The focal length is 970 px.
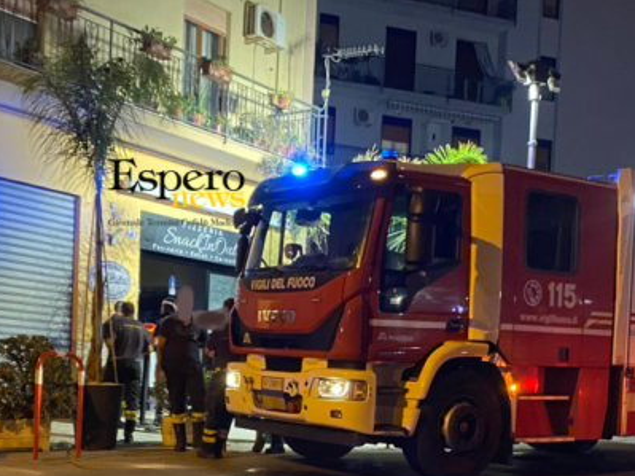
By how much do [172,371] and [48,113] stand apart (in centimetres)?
498

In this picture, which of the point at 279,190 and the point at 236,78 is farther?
the point at 236,78

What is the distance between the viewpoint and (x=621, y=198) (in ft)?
33.2

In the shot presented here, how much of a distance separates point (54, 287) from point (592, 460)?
8.18 meters

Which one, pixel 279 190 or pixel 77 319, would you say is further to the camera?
pixel 77 319

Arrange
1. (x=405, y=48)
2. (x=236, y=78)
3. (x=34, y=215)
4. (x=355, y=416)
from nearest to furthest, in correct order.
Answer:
(x=355, y=416) < (x=34, y=215) < (x=236, y=78) < (x=405, y=48)

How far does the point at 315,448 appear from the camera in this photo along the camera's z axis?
34.4 ft

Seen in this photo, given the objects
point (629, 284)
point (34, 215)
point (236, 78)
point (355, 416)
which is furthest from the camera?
point (236, 78)

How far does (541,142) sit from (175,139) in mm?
21263

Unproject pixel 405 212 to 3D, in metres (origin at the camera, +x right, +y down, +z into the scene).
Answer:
(0.79, -0.23, 8.75)

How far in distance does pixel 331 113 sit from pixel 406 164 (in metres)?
22.1

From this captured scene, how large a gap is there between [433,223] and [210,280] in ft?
31.6

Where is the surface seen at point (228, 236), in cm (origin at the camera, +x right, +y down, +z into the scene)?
(-163, -2, 1778)

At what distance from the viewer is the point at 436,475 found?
893 centimetres

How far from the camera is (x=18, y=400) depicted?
1060 cm

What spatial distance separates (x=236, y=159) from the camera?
1719cm

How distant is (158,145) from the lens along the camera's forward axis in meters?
15.9

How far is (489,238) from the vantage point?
29.9 feet

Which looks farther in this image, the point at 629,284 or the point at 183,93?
the point at 183,93

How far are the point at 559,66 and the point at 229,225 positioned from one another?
2030 centimetres

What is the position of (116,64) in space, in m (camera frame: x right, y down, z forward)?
(-2.46, -2.13, 12.06)

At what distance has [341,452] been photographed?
34.5ft

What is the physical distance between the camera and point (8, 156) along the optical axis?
13.8 metres
